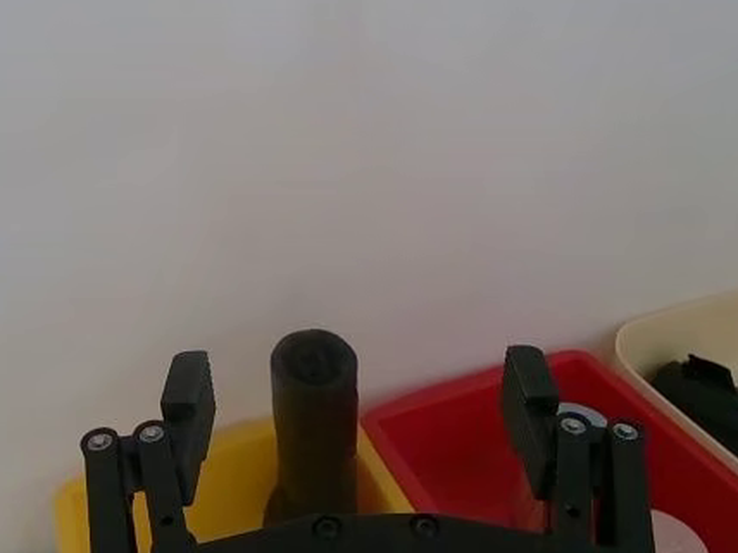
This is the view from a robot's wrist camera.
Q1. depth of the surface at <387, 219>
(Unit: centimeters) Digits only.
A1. 39.0

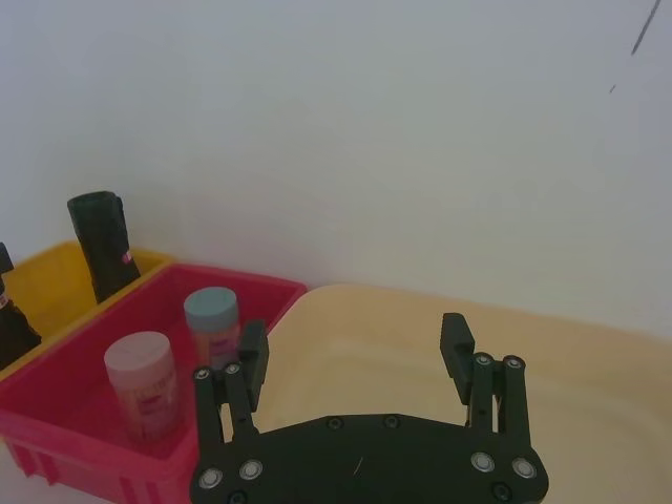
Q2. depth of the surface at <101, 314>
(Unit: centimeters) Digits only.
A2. 39.7

